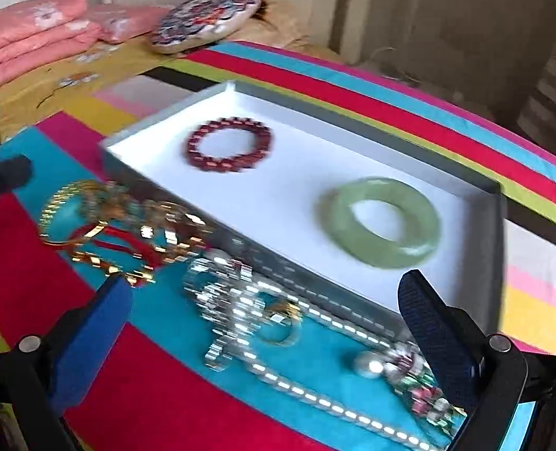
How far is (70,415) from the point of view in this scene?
0.377 ft

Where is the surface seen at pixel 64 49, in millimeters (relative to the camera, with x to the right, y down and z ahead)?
(-810, -637, 880)

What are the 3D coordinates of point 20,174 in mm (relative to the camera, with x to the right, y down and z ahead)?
(-136, -23, 129)

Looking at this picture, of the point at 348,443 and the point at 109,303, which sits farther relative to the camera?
the point at 348,443

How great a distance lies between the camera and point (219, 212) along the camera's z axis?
0.222 meters

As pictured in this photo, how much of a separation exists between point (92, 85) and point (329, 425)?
0.901m

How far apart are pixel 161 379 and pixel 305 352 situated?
0.075m

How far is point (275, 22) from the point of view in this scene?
0.931 metres

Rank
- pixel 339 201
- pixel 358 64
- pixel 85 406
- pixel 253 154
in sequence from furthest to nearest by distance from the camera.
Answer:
pixel 358 64
pixel 253 154
pixel 339 201
pixel 85 406

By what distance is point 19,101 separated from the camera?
655mm

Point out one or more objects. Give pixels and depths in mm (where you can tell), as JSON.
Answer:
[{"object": "gold bangle", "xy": [67, 218]}, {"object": "green jade bangle", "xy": [382, 222]}, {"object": "pearl strand", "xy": [342, 411]}, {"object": "dark red bead bracelet", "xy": [230, 146]}, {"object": "grey box", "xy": [490, 202], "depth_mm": 236}]

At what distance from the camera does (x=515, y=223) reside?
0.251m

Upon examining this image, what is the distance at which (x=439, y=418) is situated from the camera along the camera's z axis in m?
0.131

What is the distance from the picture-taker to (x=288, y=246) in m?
0.207

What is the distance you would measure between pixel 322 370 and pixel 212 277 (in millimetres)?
81

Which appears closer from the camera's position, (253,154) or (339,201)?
(339,201)

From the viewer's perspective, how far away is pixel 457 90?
937mm

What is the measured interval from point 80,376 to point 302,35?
1199 millimetres
